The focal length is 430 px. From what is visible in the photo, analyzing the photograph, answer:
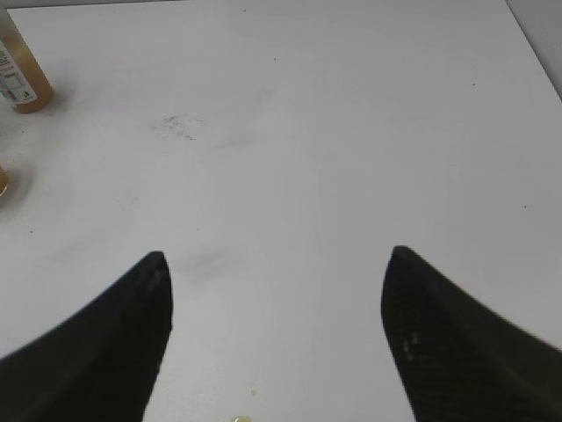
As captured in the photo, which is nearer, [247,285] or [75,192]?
[247,285]

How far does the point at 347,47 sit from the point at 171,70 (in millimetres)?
226

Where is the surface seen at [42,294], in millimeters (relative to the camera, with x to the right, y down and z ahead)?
(-204, 85, 369)

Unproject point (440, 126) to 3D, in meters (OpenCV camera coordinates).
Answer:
(0.169, -0.074, 0.464)

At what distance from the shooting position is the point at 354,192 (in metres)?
0.417

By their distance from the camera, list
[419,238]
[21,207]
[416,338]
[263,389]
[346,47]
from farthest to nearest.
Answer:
[346,47]
[21,207]
[419,238]
[263,389]
[416,338]

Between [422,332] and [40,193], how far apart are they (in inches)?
17.23

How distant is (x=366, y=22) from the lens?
1.924ft

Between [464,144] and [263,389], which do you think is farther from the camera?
[464,144]

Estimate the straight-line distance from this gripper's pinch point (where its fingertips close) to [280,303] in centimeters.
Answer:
24.0

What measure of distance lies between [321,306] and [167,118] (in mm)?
282

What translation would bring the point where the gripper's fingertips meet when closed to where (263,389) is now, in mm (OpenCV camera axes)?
(-13, 115, 193)

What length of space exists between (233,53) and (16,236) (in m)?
0.329

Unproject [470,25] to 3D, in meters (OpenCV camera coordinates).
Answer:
(0.245, -0.222, 0.568)

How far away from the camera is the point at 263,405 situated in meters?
0.307

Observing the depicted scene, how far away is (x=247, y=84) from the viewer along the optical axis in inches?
20.55

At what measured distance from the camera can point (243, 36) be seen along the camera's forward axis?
1.909 feet

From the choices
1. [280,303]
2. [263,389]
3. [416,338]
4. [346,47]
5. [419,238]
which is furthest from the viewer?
[346,47]

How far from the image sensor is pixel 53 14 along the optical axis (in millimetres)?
637

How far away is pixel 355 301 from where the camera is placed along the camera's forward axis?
350 mm

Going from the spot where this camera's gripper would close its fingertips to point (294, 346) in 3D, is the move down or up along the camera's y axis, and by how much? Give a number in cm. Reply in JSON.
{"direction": "down", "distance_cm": 9.1}

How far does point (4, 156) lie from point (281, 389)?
1.263 feet

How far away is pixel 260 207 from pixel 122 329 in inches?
12.95

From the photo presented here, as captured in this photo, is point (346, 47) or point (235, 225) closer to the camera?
point (235, 225)

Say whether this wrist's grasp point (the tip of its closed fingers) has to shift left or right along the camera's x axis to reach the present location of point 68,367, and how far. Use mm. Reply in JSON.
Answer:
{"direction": "left", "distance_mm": 32}

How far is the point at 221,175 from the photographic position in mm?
438

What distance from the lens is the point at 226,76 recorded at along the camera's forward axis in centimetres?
53.4
